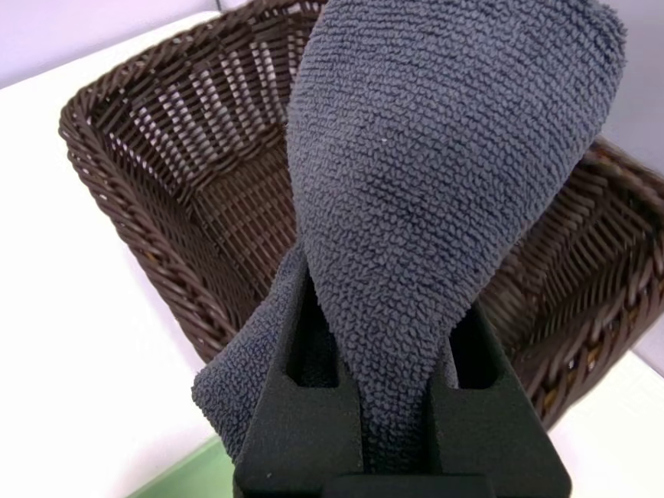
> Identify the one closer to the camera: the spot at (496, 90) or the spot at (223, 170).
The nearer one is the spot at (496, 90).
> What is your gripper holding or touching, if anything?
My gripper is holding a grey terry cloth between its black fingers.
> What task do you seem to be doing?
Moving a cloth at a basket
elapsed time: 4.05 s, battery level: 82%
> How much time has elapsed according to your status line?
The elapsed time is 4.05 s.
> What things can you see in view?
I can see a grey cloth, a dark brown woven basket, black gripper fingers, a white surface and part of something green.
